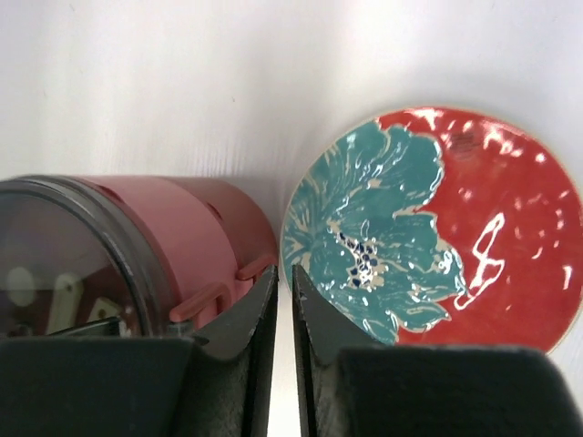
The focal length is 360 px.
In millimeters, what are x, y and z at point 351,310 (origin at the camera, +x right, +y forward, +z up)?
(49, 294, -74)

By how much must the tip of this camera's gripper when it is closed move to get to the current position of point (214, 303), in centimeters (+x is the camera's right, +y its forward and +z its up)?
(-3.3, 2.2, -1.9)

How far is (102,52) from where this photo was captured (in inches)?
13.65

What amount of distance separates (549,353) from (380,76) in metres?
0.248

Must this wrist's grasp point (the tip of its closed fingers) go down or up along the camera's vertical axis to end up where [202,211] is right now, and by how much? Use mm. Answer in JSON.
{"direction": "up", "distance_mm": 26}

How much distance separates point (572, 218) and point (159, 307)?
0.843 feet

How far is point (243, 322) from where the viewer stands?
86 mm

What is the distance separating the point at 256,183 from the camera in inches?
12.51

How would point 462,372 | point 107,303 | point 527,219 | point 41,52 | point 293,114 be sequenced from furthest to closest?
point 41,52 → point 293,114 → point 527,219 → point 107,303 → point 462,372

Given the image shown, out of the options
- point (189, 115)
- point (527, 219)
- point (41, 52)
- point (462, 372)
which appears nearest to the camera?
point (462, 372)

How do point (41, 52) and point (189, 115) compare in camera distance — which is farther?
point (41, 52)

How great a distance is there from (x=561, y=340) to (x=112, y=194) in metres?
0.293

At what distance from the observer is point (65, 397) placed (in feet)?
0.100

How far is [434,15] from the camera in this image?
26.2cm

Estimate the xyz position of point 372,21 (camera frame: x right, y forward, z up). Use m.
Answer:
(0.063, 0.274, 0.155)

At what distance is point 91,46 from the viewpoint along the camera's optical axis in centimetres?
35.0

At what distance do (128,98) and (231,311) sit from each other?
32.2 centimetres

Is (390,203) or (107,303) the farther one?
(390,203)

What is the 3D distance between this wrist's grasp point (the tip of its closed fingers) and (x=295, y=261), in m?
0.145

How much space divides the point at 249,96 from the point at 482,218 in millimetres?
212

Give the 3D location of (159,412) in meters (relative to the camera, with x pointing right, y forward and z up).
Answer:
(-0.012, 0.031, -0.017)

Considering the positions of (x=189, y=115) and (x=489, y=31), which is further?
(x=189, y=115)

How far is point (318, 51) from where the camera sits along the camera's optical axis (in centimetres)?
28.9

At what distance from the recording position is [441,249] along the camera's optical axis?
0.271 metres

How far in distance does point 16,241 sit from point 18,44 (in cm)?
31.6

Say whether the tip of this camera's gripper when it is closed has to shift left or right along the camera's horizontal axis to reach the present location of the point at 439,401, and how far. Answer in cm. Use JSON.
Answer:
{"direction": "right", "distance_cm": 1.6}

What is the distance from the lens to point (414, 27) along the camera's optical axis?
0.267 m
